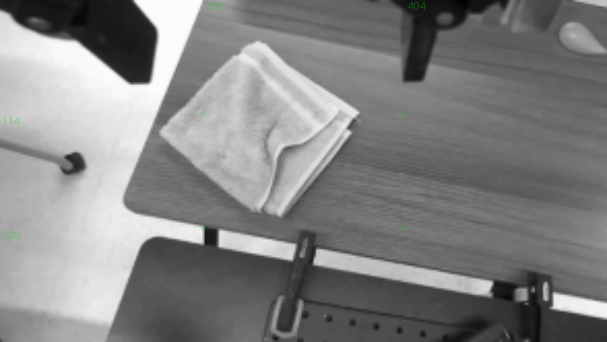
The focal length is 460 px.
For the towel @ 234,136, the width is 0.183 m.
